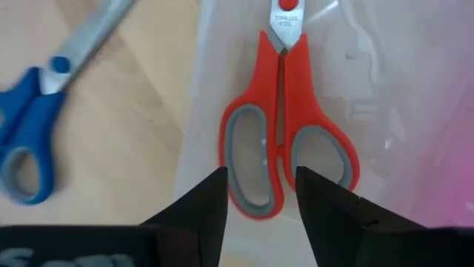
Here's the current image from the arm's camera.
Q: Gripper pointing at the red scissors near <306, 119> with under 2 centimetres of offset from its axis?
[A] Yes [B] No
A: B
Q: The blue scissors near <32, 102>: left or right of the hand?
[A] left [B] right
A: A
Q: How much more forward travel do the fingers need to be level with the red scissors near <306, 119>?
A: 2.1 centimetres
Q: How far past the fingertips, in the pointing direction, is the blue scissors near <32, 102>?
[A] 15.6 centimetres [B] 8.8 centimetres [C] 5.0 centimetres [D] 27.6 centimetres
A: C
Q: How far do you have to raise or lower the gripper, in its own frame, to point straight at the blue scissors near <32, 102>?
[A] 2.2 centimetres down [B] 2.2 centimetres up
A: B
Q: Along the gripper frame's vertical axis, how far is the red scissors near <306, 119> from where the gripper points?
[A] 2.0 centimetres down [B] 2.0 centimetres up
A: B
